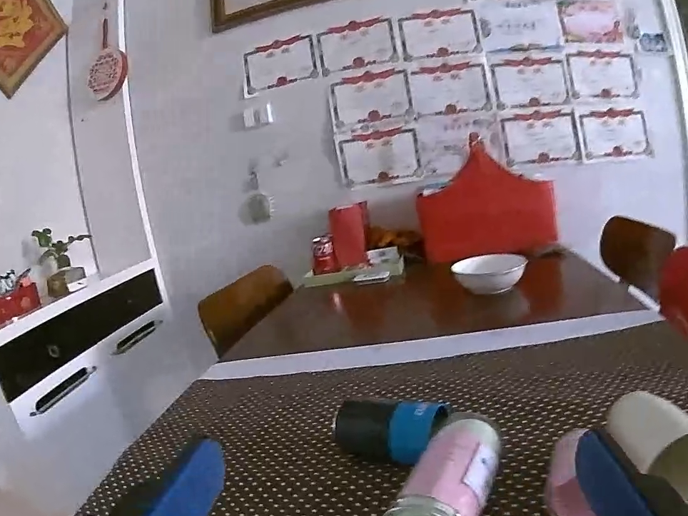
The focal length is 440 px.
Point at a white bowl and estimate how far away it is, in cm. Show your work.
Location: (509, 273)
Edges: (453, 274), (522, 274)
Size in the image = 522 - 453 = 69 px
Physical size ~ 15.2 cm
Depth = focal length * physical size / size in the image = 440 * 15.2 / 69 = 96.9 cm
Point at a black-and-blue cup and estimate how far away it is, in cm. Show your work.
Location: (382, 431)
Edges: (389, 461), (392, 401)
Size in the image = sqrt((392 - 389)**2 + (461 - 401)**2) = 60 px
Physical size ~ 6.2 cm
Depth = focal length * physical size / size in the image = 440 * 6.2 / 60 = 45.5 cm
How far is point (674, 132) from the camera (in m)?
1.295
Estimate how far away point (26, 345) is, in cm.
91.4
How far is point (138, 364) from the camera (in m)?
1.444
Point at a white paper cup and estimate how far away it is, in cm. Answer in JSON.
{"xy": [660, 437], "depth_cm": 29.8}
